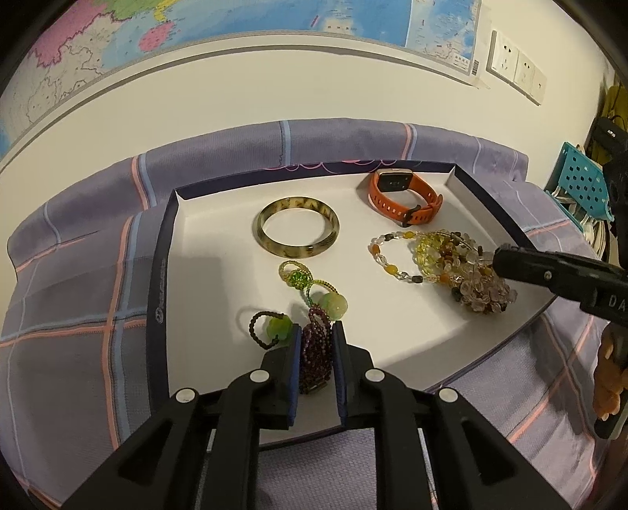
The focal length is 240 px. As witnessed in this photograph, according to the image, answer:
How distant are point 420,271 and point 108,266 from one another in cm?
25.3

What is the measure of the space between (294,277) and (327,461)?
109 millimetres

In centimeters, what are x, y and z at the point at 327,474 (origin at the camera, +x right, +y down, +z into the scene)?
(0.6, 10.0, 8.7)

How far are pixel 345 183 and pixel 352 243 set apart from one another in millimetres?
70

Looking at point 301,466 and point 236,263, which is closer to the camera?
point 301,466

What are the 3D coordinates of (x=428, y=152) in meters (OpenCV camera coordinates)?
(0.166, -0.173, 0.292)

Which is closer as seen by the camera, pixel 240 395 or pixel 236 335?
pixel 240 395

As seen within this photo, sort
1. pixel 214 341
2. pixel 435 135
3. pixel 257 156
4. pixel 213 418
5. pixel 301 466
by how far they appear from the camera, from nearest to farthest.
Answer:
pixel 213 418, pixel 301 466, pixel 214 341, pixel 257 156, pixel 435 135

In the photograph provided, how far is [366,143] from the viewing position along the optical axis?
26.2cm

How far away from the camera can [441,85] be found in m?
0.233

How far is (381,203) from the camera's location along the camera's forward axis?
19.4cm

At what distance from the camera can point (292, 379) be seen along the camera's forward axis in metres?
0.080

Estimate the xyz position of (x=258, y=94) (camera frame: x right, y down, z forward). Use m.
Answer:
(-0.061, -0.191, 0.203)

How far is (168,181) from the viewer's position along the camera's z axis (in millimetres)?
215

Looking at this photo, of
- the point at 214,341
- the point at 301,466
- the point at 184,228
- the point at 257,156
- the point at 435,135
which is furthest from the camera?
the point at 435,135

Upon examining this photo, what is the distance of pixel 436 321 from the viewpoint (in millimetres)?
142

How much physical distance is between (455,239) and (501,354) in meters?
0.099

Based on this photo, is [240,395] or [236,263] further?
[236,263]

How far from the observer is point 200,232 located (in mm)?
176

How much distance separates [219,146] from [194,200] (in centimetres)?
8.2

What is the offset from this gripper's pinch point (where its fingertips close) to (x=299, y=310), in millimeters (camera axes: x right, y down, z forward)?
(-9, -11, 12)

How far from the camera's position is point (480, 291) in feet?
0.468

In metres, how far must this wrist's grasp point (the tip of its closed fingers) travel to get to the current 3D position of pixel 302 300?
0.024

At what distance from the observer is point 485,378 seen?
0.117 metres

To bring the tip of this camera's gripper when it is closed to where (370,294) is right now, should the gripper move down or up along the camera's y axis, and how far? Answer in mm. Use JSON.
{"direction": "up", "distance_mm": 20}

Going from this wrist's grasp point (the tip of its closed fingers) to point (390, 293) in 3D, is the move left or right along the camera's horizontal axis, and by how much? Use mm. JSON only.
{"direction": "right", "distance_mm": 51}

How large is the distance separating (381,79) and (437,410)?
326 mm
